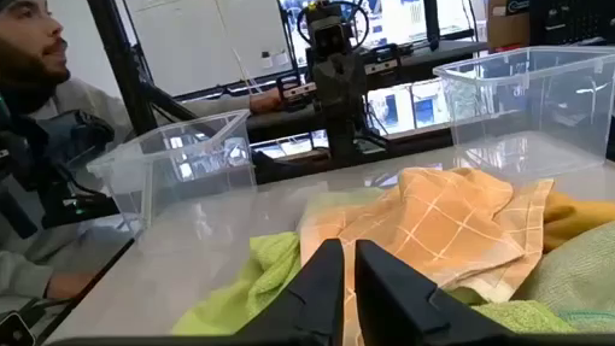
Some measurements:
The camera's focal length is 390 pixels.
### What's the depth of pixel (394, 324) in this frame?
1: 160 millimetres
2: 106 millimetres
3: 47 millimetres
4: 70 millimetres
4

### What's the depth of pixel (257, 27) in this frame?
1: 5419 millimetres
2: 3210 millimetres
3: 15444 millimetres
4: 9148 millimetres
2

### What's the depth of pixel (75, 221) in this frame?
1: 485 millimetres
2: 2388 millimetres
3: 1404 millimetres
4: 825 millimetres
4

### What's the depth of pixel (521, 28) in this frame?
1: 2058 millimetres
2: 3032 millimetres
1

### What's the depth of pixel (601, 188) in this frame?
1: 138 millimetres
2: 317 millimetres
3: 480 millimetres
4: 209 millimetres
3

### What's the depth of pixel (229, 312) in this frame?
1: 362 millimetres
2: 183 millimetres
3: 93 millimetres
1

